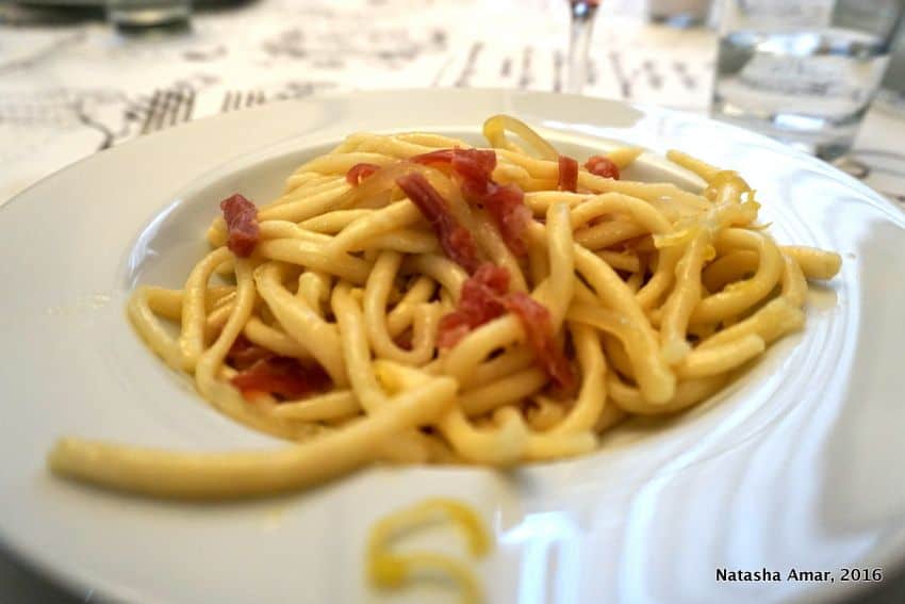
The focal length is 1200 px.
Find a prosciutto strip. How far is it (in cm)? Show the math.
Pixel: (499, 303)
Endpoints: (462, 292), (574, 375)
Size in pixels = sqrt((574 - 462)^2 + (375 - 292)^2) = 139 px
Physical size ≈ 3.0 cm
Distance = focal length * physical size / size in pixels = 1200 * 3.0 / 139 = 25.9 cm
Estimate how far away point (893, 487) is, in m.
0.213
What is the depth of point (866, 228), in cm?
29.4
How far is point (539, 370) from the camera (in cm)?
26.2
